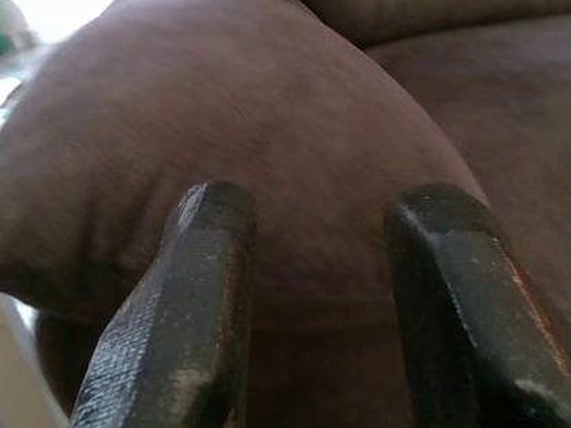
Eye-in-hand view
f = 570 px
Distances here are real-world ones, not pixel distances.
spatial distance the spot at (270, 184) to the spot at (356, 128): 55 mm
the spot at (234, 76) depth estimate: 263 mm
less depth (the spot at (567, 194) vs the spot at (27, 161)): the spot at (27, 161)
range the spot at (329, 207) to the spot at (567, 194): 220 mm
